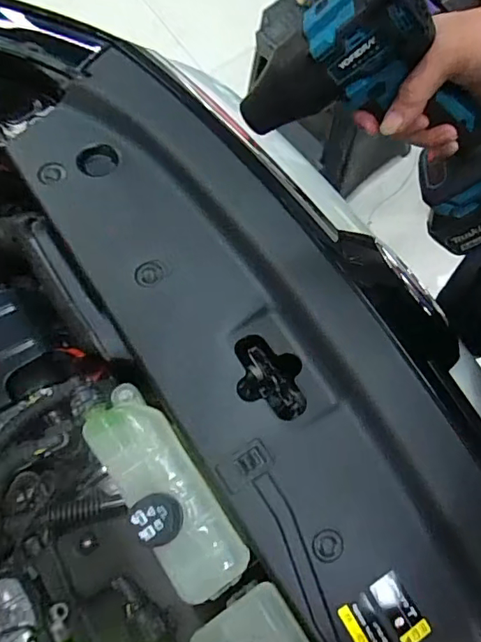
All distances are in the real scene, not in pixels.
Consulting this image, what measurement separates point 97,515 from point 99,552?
0.143 ft

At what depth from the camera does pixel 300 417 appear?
54.1 cm

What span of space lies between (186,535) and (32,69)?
613mm

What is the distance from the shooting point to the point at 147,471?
58.1 cm

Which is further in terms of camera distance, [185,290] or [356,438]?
[185,290]

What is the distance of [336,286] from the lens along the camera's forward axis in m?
0.576

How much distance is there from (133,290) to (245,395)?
18.1 cm

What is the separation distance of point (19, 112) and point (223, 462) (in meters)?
0.544

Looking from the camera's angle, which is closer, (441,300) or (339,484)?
(339,484)

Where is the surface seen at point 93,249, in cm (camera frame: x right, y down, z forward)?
(-16.4, -8.3, 63.6)

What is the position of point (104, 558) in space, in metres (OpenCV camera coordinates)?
(-0.159, 0.294, 0.651)

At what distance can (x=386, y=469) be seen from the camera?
0.512 metres

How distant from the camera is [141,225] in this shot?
636mm

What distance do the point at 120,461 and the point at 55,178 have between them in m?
0.353

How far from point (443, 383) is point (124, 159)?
1.584ft

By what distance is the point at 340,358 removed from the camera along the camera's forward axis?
556 mm

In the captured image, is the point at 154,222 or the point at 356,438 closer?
the point at 356,438

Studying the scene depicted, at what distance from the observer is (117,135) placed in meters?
0.677

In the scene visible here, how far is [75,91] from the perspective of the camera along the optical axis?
694 mm

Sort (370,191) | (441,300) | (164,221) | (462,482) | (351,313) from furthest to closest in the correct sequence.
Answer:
(370,191) > (441,300) > (164,221) > (351,313) > (462,482)

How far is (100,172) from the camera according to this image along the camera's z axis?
2.203 feet

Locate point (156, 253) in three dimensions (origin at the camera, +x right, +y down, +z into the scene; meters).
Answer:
(-0.092, -0.080, 0.623)

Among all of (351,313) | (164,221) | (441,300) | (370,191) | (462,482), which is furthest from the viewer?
(370,191)
